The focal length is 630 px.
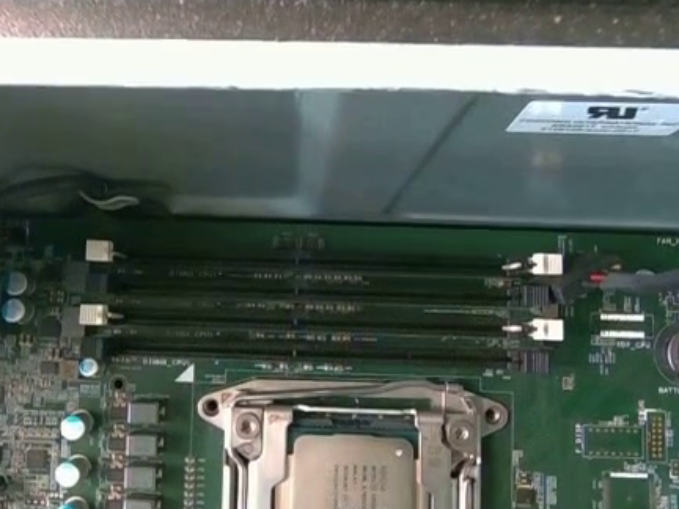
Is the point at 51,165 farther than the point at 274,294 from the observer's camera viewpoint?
No

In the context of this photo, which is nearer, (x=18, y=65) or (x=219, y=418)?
(x=18, y=65)

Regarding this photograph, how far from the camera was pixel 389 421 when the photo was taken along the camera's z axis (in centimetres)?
20.6

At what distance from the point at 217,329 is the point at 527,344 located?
0.102 meters

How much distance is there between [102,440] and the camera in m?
0.203

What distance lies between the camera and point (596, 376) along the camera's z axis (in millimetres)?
216

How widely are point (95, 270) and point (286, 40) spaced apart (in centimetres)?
15.1

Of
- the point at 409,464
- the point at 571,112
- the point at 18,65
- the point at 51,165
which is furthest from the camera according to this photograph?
the point at 409,464

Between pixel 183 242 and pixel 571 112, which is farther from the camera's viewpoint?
pixel 183 242

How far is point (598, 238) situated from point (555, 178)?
0.244 ft

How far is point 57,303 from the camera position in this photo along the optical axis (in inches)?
8.11

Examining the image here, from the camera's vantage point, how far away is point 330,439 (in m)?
0.200

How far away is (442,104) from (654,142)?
48 mm

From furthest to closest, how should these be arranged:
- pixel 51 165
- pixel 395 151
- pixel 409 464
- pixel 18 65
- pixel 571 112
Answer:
1. pixel 409 464
2. pixel 51 165
3. pixel 395 151
4. pixel 571 112
5. pixel 18 65

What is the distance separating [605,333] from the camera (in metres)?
0.218

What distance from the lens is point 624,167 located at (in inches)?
5.75

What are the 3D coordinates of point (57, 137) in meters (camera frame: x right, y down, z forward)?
(-0.064, -0.027, 0.136)

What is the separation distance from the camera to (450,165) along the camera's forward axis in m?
0.146

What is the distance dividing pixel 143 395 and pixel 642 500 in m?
0.169

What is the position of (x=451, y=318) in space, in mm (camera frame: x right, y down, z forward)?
(37, 21, 212)

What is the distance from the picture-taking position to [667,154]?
0.134 m

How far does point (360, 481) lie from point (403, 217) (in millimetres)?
86

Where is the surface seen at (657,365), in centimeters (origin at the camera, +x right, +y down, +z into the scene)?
(10.6, 3.7, 21.7)
